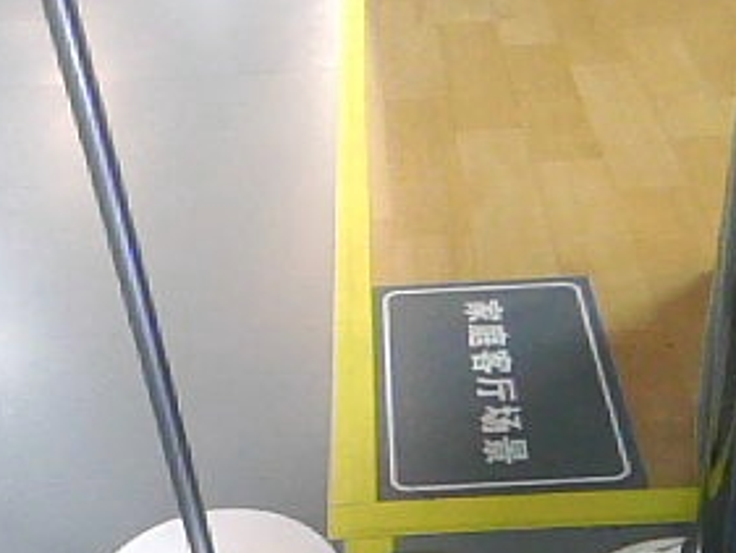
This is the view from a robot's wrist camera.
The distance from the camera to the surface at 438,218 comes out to 2.0 metres.
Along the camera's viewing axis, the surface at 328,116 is 2.3 metres out.
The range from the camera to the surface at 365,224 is 2.0 metres.
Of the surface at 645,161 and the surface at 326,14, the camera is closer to the surface at 645,161.
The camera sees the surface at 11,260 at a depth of 1.9 metres.
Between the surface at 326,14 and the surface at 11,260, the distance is 1.0 metres.
